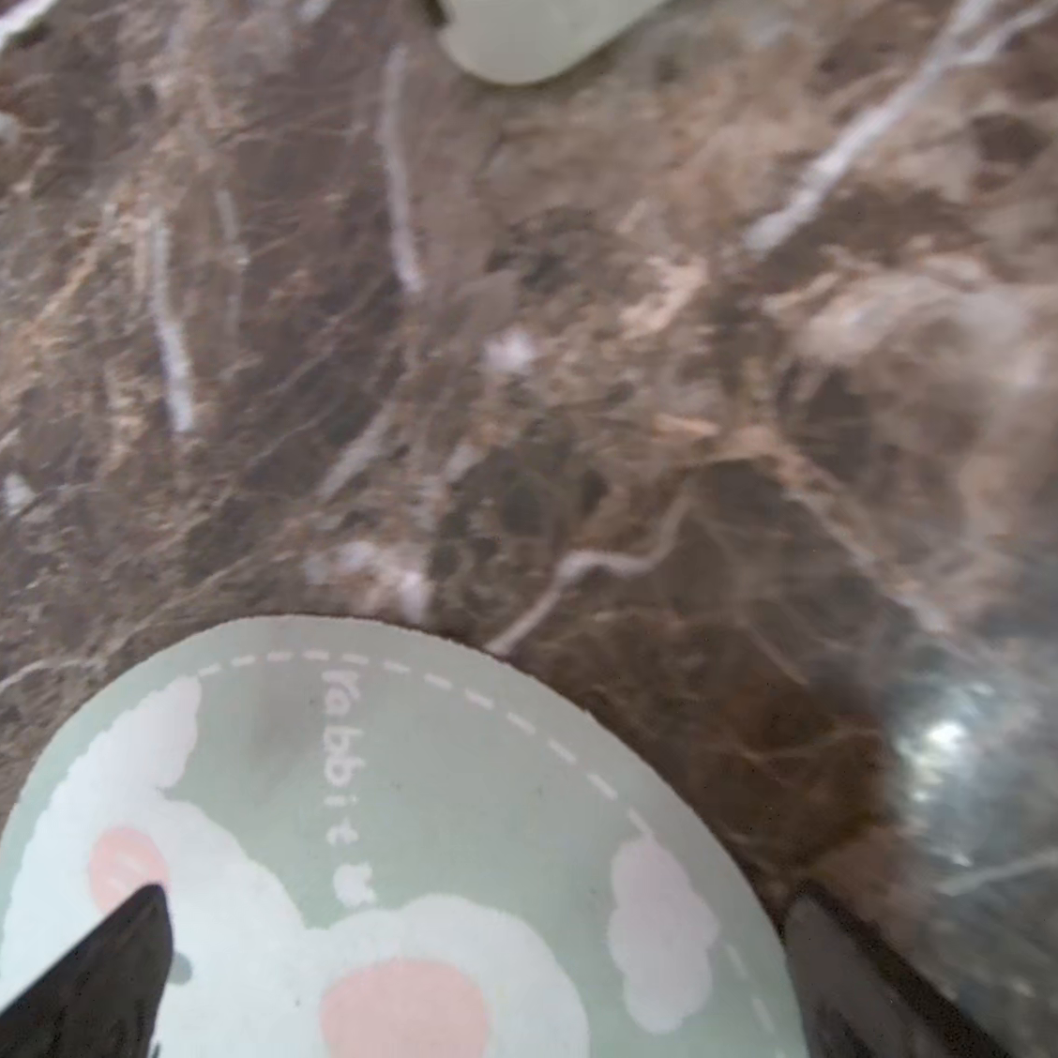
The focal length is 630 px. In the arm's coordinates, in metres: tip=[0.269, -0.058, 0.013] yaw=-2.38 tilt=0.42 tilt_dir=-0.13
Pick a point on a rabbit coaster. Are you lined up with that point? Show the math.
Rabbit coaster: at (358, 810)
Where the gripper would land: (488, 822)
Offset right in the image ≈ -0.023 m
Offset up in the image ≈ -0.003 m
Image right, in the arm's axes = (cos(yaw), sin(yaw)) = (cos(-2.38), sin(-2.38)) = (-0.724, -0.690)
Image up, in the arm's axes = (-sin(yaw), cos(yaw)) = (0.690, -0.724)
Move = offset right · image right + offset up · image up = -0.023 · (-0.724, -0.690) + (-0.003) · (0.690, -0.724) = (0.015, 0.018) m
New position = tip + move = (0.269, -0.058) + (0.015, 0.018) = (0.284, -0.040) m
Length of the move = √(0.015² + 0.018²) = 0.023 m
Lined up (within 0.02 m)? 0.023 ≥ 0.02, so no
